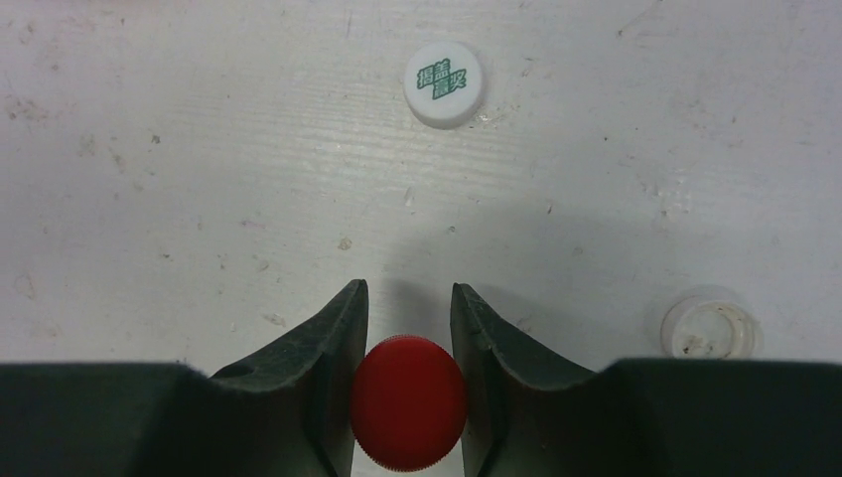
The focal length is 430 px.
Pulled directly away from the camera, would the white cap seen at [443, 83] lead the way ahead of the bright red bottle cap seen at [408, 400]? yes
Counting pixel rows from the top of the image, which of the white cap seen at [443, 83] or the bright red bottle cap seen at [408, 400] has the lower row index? the white cap
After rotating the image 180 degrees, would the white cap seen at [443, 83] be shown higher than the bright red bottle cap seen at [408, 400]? no
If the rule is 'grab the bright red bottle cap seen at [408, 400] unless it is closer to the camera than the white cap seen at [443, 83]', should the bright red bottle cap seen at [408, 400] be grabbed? no
